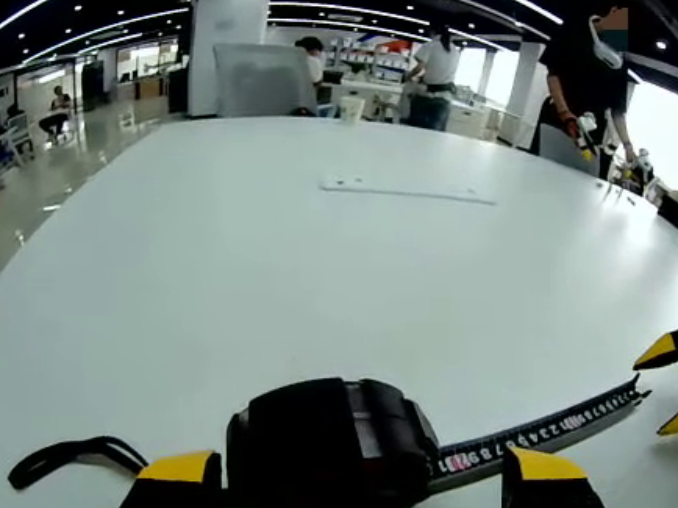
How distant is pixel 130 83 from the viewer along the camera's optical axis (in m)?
4.008

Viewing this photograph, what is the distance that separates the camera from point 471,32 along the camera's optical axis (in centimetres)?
487.8

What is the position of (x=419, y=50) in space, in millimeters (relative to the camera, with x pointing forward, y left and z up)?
(2329, -609, 1731)

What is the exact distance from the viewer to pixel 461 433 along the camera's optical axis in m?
0.178

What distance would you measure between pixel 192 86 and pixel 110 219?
4787 mm

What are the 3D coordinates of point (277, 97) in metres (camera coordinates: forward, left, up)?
(1.148, 0.243, 0.600)

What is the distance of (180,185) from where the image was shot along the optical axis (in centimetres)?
47.6

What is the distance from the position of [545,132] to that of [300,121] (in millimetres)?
1004

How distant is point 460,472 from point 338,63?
5.996 meters

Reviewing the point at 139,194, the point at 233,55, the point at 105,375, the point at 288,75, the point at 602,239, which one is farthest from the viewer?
the point at 288,75

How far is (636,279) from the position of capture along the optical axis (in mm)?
398

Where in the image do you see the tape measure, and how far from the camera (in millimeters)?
(330, 455), 88 millimeters

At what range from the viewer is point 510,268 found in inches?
13.99

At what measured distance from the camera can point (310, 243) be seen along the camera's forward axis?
35.2 cm

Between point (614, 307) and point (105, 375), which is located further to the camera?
point (614, 307)

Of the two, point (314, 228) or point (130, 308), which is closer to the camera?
point (130, 308)

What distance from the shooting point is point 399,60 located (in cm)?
488.8

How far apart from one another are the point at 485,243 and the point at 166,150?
2.207 ft
